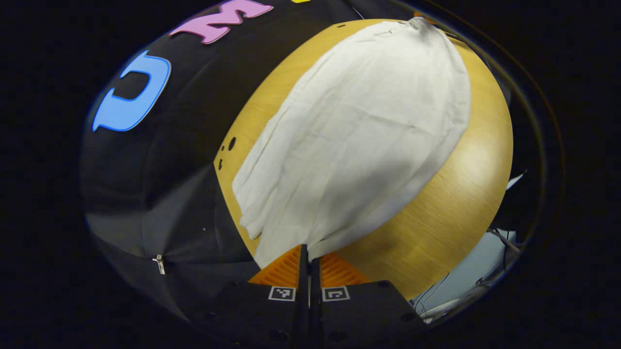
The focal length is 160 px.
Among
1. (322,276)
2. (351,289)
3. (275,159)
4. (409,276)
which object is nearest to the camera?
(351,289)

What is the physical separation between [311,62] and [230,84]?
31.6cm

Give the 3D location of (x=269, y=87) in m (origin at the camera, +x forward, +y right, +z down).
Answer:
(0.466, -0.149, -0.369)

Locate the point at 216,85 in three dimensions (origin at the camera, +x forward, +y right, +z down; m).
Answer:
(0.392, -0.338, -0.377)

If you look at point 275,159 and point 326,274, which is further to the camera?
point 275,159

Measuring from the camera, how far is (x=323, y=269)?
0.09 metres

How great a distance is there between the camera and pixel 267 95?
0.44 m

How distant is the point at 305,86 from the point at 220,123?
430mm

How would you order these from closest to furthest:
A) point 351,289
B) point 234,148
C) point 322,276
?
point 351,289, point 322,276, point 234,148

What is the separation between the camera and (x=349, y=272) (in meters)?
0.08

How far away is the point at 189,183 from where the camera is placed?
52.7cm

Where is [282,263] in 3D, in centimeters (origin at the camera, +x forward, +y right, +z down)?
(9.9, -2.1, 7.4)

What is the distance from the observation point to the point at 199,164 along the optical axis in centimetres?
55.7

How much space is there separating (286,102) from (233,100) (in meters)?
0.35

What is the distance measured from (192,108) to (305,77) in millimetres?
415

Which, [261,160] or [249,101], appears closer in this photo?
[261,160]

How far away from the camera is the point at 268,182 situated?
0.27 metres

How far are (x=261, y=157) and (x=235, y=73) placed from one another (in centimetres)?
44.7

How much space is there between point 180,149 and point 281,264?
0.62 meters

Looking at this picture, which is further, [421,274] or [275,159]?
[275,159]

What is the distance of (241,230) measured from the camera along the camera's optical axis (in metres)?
0.29

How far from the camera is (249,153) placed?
0.36 metres

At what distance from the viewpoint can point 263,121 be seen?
0.38m
